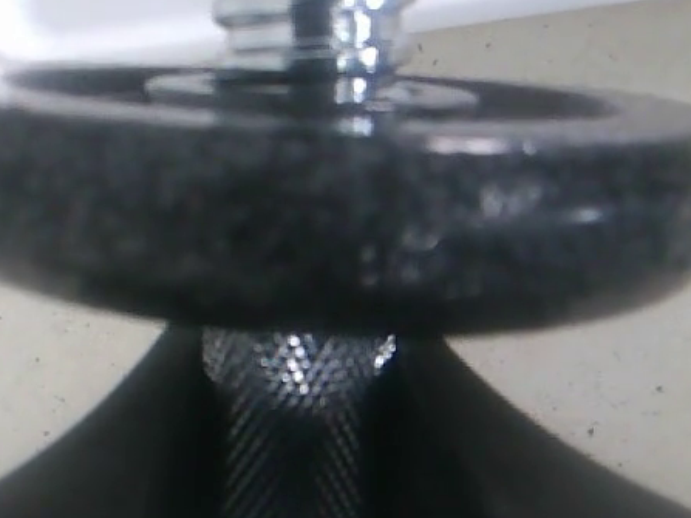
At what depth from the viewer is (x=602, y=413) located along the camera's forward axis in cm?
19.4

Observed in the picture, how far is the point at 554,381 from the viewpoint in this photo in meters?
0.197

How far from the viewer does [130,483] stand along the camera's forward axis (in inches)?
2.81

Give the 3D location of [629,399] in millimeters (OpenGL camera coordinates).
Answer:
(68, -33, -193)

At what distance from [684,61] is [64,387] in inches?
7.58

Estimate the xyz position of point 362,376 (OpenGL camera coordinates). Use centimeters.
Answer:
(0.2, -1.4, -9.6)

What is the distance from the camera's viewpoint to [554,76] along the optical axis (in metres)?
0.213

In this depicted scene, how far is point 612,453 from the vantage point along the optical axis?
191mm

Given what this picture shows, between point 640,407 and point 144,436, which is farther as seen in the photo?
point 640,407

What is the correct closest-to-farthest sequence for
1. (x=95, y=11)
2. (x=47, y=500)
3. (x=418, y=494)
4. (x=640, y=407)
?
(x=47, y=500), (x=418, y=494), (x=640, y=407), (x=95, y=11)

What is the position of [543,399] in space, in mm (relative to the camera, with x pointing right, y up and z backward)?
(49, -35, -197)

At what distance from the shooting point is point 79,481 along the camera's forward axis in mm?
71

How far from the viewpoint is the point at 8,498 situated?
6.8 cm

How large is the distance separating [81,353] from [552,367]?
0.130m

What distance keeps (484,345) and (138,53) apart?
5.38 inches

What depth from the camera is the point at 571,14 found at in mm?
216

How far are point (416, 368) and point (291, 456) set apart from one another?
1.9cm

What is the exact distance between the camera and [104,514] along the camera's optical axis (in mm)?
66

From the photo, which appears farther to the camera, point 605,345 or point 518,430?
point 605,345

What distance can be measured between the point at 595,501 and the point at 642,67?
0.544 feet

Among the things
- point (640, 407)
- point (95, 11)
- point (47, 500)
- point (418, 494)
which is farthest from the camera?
point (95, 11)

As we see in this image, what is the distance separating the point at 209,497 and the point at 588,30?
6.75 inches

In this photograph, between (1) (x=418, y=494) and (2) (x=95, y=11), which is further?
(2) (x=95, y=11)
